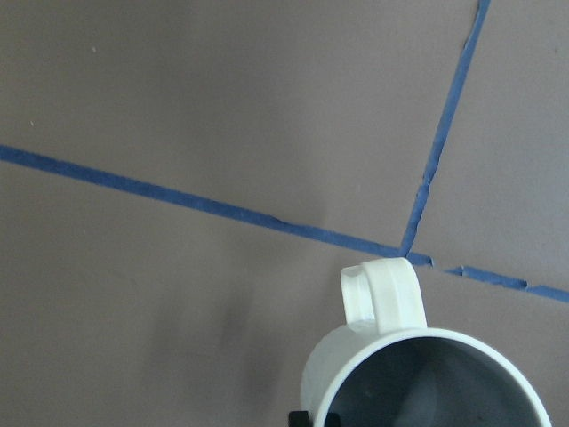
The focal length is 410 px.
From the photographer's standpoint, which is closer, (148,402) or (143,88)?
(143,88)

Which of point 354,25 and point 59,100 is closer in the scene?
point 59,100

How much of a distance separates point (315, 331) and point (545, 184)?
0.750 ft

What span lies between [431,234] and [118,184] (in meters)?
0.24

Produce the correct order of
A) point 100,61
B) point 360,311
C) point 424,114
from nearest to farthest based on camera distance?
point 360,311, point 100,61, point 424,114

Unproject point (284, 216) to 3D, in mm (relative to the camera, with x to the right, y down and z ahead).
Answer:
(0, 0, 310)

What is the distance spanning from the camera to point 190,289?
1.010ft

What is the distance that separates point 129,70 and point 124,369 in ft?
0.71

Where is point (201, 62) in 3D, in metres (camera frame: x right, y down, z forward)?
(-0.056, -0.103, 0.278)

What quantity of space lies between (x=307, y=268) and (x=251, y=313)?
5.6 centimetres

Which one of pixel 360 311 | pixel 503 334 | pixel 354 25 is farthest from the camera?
pixel 503 334

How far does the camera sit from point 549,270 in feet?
1.20

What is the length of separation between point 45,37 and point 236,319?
23.0cm

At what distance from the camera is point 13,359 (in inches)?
11.60

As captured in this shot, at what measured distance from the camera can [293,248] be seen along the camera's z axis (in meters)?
0.32

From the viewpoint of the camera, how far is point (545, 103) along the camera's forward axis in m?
0.33

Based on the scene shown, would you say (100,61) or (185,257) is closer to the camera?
(100,61)

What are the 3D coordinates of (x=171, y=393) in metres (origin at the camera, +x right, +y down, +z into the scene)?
(-0.088, 0.138, 0.321)

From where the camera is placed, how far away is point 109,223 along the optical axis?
0.29 m

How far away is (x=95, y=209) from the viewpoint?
284mm

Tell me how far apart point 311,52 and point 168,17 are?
98 mm

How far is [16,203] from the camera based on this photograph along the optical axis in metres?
0.27

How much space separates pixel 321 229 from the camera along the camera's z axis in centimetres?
31.7
